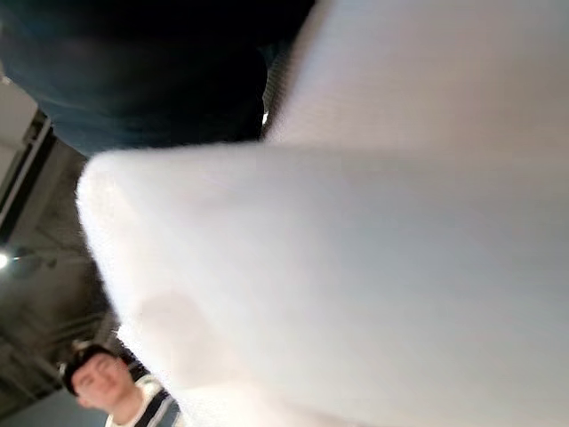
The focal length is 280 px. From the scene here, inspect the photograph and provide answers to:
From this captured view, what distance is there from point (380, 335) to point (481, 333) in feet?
0.09

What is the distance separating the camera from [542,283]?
56 millimetres

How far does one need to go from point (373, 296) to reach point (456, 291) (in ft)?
0.07

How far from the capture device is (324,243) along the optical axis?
93mm

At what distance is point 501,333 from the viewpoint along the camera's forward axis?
7.4 cm

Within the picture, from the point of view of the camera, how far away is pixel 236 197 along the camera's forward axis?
0.10m

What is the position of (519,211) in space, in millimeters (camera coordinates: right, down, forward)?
(55, -3, 63)

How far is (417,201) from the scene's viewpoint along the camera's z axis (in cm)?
6.4

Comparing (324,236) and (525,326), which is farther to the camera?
(324,236)

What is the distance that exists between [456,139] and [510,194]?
0.079ft

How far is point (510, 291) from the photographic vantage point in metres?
0.07

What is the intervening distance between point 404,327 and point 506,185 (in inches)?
1.96

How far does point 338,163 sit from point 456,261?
0.04 meters

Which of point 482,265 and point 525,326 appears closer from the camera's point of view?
point 525,326

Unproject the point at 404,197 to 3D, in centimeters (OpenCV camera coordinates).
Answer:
(3.2, -0.7, 6.8)

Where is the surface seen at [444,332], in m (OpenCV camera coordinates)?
(0.051, 0.032, 0.085)

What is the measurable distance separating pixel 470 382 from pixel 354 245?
44 millimetres

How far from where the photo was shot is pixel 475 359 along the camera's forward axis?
3.07 inches

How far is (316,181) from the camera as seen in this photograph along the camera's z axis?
0.09m

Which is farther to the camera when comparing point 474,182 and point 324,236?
point 324,236

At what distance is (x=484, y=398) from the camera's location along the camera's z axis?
0.194 feet
